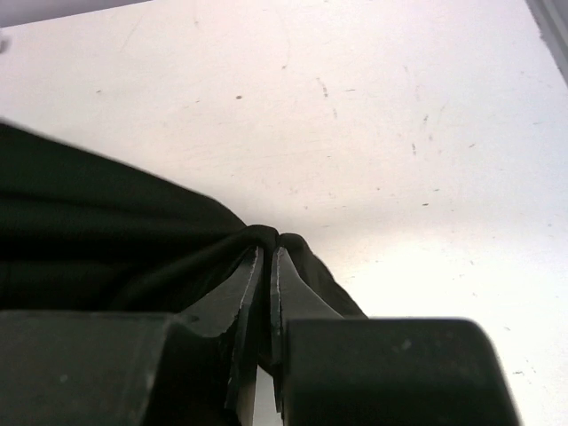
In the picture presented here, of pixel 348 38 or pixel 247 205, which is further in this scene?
pixel 348 38

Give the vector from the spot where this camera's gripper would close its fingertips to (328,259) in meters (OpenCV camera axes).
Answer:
(0.052, 0.026, 0.212)

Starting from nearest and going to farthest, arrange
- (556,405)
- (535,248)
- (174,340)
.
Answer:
(174,340)
(556,405)
(535,248)

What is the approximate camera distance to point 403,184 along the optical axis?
0.381m

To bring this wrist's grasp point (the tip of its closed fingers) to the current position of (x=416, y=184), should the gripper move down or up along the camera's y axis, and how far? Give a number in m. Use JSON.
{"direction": "up", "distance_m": 0.054}

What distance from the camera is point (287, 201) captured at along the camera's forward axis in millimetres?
391

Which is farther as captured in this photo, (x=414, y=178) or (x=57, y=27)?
(x=57, y=27)

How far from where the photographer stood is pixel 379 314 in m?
0.336

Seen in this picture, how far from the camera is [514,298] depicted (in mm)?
325

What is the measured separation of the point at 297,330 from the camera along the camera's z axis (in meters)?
0.041

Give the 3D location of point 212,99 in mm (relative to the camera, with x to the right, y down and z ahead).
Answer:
(-94, -156, 456)

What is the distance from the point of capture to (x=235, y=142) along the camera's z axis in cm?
42.8

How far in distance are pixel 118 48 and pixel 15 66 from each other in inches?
6.52

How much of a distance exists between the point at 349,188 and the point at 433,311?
0.497 ft

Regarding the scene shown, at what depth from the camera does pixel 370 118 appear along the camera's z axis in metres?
0.416

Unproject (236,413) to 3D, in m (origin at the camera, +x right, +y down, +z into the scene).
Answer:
(-0.011, 0.046, 0.082)

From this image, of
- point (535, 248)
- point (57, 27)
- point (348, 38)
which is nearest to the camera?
point (535, 248)

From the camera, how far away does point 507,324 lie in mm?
318

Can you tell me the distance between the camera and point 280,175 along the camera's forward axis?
404 mm

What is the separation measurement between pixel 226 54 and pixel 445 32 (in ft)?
0.958

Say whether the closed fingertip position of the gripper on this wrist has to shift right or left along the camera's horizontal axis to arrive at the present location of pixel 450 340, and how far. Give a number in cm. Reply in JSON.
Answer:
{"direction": "right", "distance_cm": 2.2}

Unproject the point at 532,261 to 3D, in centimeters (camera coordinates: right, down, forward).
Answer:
(24.2, 4.2, 33.5)

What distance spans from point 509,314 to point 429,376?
0.359 m

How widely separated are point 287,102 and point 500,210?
0.894 ft

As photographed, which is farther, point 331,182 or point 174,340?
point 331,182

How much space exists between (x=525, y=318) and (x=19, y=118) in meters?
0.665

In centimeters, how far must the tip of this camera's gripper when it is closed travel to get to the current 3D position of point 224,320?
7.4
